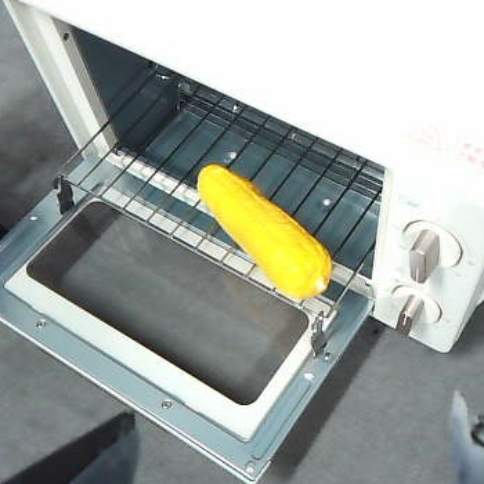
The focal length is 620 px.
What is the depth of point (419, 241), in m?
0.347
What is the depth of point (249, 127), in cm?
57.8
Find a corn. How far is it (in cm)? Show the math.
Pixel: (263, 230)
Opposite edges: (243, 250), (282, 211)
Apparent span = √((282 - 243)² + (250 - 211)²) = 55 px
Actual span ≈ 3.9 cm
Depth = focal length · actual span / apparent span = 620 · 3.9 / 55 = 44.0 cm
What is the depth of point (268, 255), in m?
0.419
